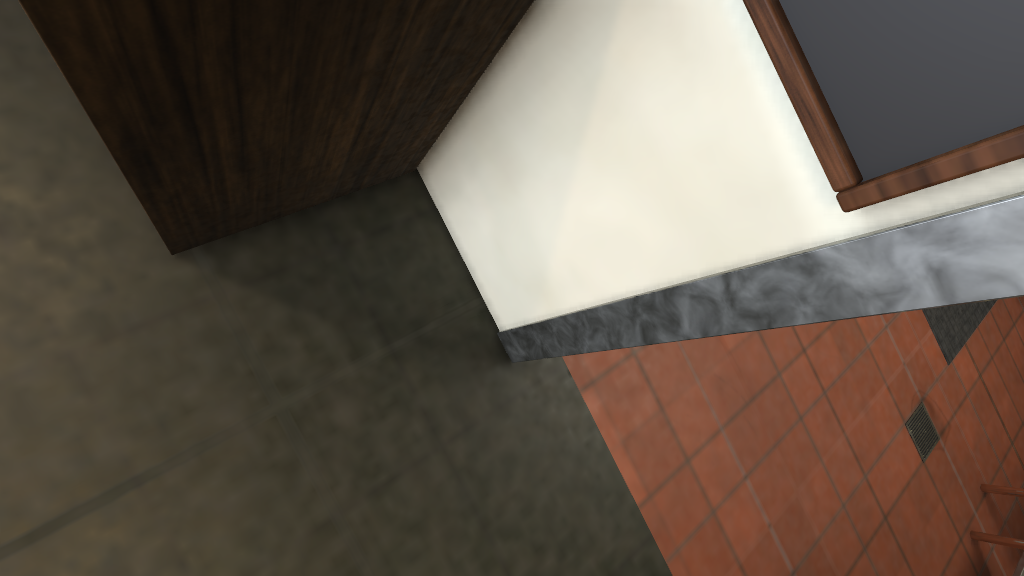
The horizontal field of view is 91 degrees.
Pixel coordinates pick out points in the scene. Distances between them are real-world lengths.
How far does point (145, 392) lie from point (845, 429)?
2.431 metres

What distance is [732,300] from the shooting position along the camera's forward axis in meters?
0.769

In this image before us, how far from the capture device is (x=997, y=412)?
2697mm

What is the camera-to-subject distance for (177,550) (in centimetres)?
105.9

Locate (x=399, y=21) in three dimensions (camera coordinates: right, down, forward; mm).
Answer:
(-156, -369, 701)

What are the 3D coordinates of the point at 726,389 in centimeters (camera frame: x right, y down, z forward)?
(78.4, 37.1, 184.7)

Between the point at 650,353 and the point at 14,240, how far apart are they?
5.485 feet

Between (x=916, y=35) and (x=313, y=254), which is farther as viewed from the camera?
(x=313, y=254)

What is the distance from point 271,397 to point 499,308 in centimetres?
61.4

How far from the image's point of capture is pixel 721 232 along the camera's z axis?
0.748 metres

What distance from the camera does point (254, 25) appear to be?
57.0 centimetres

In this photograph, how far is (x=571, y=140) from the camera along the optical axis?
91.5 cm

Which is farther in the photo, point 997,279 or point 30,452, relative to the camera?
point 30,452

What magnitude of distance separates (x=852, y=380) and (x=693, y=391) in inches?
36.86

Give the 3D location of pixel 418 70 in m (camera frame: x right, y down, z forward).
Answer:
(-0.161, -0.374, 0.869)

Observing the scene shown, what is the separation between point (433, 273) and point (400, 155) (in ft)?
1.110

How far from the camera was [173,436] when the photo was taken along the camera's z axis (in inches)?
42.99

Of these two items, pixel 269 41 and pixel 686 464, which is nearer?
pixel 269 41

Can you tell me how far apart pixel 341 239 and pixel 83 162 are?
56.0cm

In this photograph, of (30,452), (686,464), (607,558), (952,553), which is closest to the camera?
(30,452)

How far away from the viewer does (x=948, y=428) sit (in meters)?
2.454

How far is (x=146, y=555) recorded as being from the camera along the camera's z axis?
1.035 meters

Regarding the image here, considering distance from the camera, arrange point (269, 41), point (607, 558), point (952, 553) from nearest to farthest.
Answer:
point (269, 41), point (607, 558), point (952, 553)
